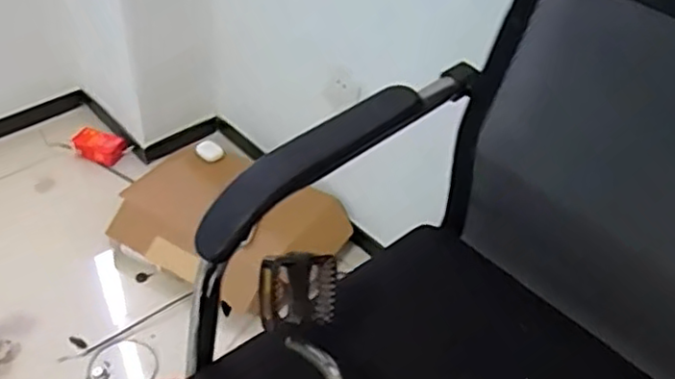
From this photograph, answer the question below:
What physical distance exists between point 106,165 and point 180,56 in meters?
0.398

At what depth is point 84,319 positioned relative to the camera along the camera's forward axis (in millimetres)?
1315

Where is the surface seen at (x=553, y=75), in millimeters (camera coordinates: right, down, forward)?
(281, -149, 869)

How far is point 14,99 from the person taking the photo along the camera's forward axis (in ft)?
5.228

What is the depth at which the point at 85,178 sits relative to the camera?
1524 mm

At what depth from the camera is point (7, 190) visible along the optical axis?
150.2cm

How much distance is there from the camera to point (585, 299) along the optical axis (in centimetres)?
85.7

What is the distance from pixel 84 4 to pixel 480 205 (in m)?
1.157

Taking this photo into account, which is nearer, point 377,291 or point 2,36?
point 377,291

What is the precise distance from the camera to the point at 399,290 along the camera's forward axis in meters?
0.771

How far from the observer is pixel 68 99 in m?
1.675

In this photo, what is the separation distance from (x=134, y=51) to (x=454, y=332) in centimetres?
128.8

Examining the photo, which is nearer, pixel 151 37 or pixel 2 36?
pixel 2 36

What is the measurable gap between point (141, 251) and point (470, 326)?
0.818 meters

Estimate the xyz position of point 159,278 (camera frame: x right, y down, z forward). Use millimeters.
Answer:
(-357, 178, 1334)

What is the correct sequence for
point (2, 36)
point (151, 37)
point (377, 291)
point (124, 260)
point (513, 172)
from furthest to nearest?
point (151, 37), point (2, 36), point (124, 260), point (513, 172), point (377, 291)

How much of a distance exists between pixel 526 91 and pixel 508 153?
0.086 meters

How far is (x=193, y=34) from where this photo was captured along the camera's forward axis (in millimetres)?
1763

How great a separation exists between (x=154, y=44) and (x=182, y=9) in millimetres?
120

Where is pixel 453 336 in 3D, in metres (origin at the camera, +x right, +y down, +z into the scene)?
(0.128, 0.161, 0.734)

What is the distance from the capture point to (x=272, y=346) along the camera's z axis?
707 millimetres

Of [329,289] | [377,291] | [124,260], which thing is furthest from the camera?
[124,260]
